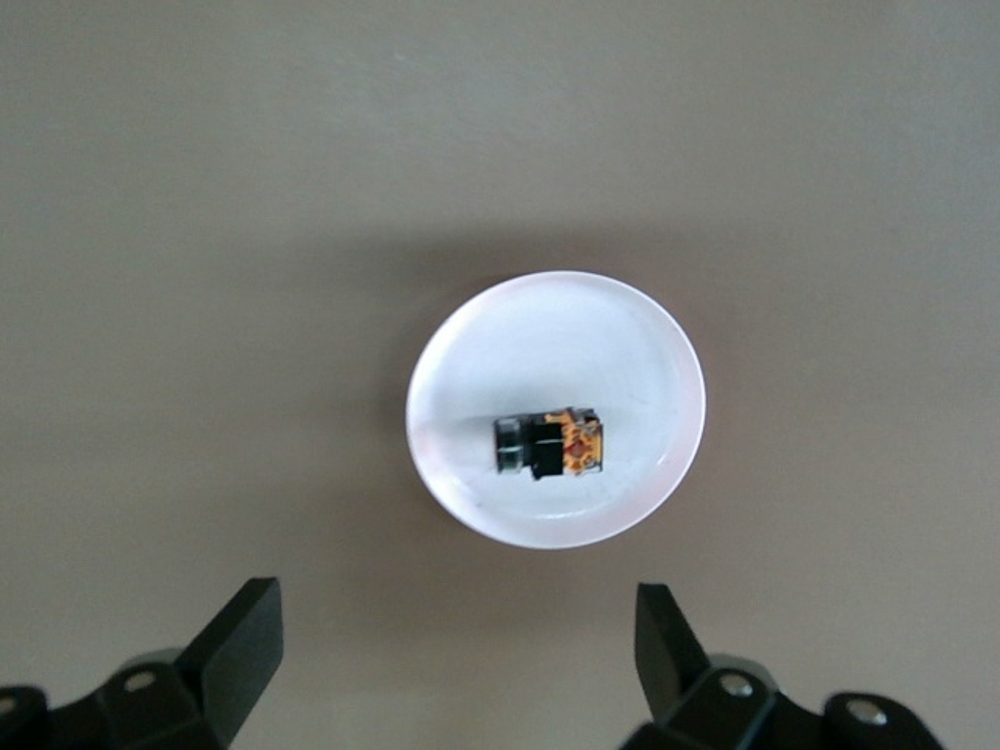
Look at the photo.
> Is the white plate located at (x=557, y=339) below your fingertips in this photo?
No.
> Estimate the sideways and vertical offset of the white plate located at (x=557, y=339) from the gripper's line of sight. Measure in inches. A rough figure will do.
2 in to the right, 2 in up.
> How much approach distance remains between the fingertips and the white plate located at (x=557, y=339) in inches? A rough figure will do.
~9 in.
